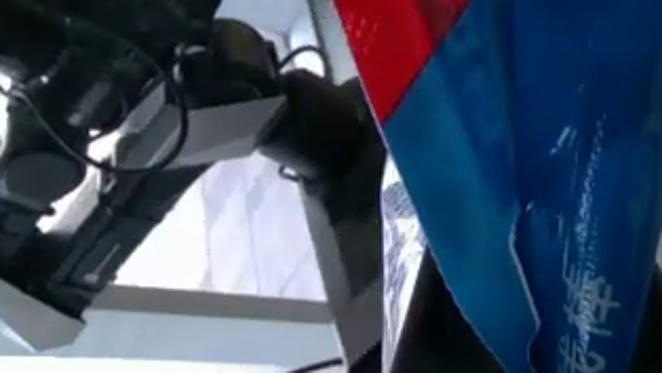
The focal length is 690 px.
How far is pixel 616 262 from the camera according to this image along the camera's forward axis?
6.0 cm

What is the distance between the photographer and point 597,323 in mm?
62

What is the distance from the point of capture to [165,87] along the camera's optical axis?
0.528m

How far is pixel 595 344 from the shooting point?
6.3 centimetres

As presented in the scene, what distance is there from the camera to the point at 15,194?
539 millimetres

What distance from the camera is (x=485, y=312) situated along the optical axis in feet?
0.225

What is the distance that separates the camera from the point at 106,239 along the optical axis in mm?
572

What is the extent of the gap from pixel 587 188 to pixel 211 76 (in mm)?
508

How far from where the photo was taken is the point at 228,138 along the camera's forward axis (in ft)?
1.828

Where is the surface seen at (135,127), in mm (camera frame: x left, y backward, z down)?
(138, -538, -43)

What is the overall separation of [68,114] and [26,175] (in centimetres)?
5.7

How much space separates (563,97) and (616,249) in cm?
1.5

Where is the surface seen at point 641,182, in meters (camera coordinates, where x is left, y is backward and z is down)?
(-0.027, -0.057, 0.000)

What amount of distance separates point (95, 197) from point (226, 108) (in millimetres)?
118

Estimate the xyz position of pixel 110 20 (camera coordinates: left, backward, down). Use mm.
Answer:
(150, -517, -116)

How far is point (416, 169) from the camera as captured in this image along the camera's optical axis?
0.065 m
